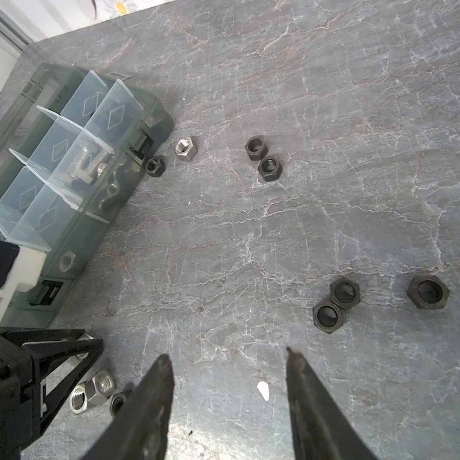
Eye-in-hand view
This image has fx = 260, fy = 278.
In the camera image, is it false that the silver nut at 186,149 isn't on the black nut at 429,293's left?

Yes.

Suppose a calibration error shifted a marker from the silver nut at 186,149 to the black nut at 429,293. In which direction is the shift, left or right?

Right.

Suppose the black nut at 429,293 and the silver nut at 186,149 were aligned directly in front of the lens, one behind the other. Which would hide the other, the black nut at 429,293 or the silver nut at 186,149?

The black nut.

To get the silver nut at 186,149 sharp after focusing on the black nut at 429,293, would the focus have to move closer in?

No.

